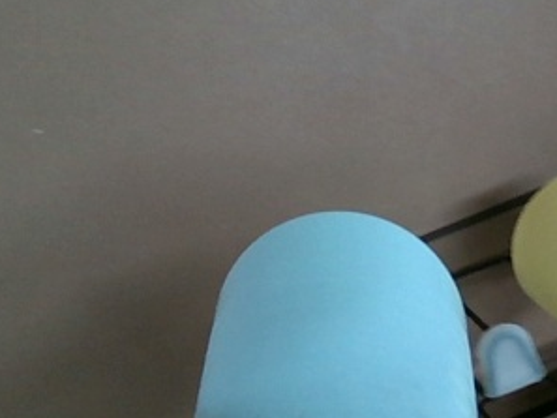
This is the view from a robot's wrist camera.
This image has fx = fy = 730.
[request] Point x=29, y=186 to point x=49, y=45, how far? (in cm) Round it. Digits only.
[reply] 7
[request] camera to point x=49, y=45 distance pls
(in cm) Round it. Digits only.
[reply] 37
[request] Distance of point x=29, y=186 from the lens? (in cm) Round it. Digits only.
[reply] 38
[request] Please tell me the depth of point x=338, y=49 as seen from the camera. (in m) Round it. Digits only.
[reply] 0.38
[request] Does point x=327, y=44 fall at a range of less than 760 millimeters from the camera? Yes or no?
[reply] yes
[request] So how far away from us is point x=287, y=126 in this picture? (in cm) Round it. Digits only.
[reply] 38
